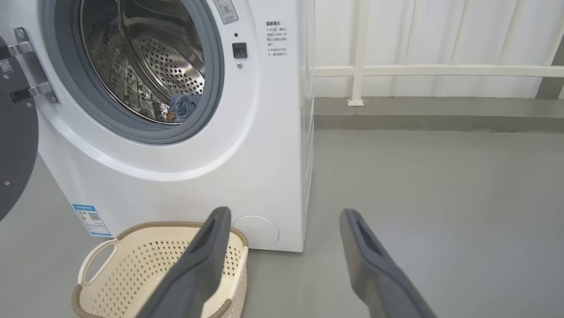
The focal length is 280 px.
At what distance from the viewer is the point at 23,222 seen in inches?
31.09

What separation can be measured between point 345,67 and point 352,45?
92 millimetres

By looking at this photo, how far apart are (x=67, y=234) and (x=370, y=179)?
2.882 feet

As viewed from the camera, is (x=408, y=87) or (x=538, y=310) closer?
(x=538, y=310)

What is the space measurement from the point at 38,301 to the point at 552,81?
6.001 feet

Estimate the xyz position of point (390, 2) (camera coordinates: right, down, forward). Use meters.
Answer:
(0.391, -0.564, 1.013)

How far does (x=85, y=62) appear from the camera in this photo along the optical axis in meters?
0.514

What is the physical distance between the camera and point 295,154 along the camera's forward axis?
0.476 metres

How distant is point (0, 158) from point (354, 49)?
1.088m

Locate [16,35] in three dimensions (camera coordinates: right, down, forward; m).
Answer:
(-0.450, -0.210, 0.445)

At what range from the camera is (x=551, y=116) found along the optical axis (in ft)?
3.245

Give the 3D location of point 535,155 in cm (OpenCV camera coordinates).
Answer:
(81.3, -1.0, 87.8)

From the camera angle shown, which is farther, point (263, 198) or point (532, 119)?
point (532, 119)

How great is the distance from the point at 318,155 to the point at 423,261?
19.66 inches

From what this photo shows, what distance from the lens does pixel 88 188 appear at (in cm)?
59.5

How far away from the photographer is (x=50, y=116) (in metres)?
0.518

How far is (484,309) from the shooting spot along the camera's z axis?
1.555 ft

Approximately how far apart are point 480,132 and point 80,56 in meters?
1.249

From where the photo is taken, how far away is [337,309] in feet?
1.629

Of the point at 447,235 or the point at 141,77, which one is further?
the point at 141,77

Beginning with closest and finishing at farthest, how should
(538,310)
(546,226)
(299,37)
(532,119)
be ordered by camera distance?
1. (299,37)
2. (538,310)
3. (546,226)
4. (532,119)

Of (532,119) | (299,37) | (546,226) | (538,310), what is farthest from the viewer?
(532,119)

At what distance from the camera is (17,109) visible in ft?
1.469
